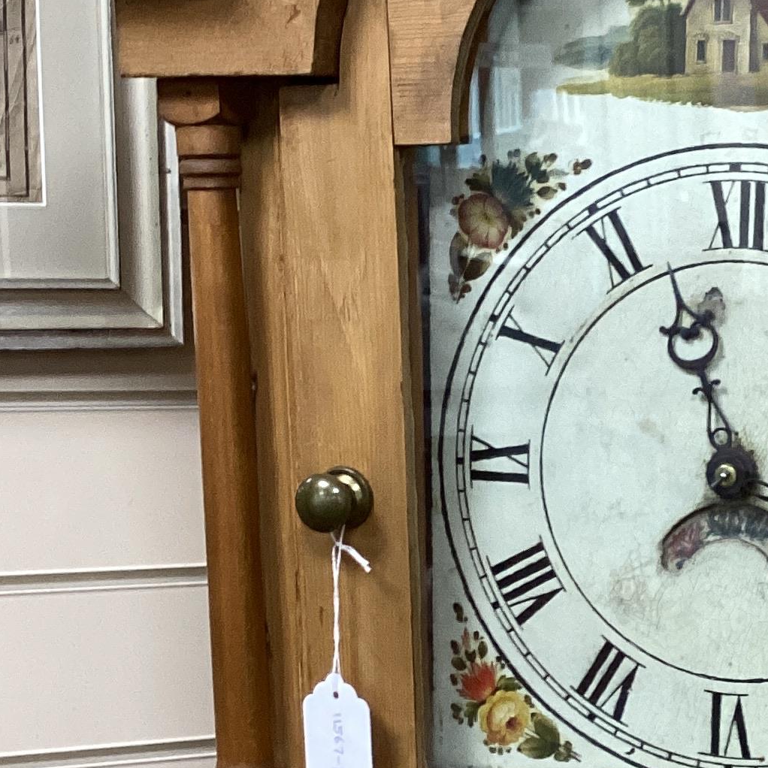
depth to the painted clock dial at pixel (730, 368):
3.9 ft.
direct distance the tag string at pixel (335, 594)–the spot at (370, 270):
0.5 ft.
Distance (the spot at (306, 404), the painted clock dial at pixel (730, 368)):
0.7 ft.
the spot at (506, 501) distance from lens:
4.1 ft.
straight-line distance the spot at (506, 501) to the spot at (314, 597):
0.4 ft.
measured depth of the tag string at pixel (335, 594):
4.1 ft.
the spot at (370, 270) depth value:
4.0 ft.
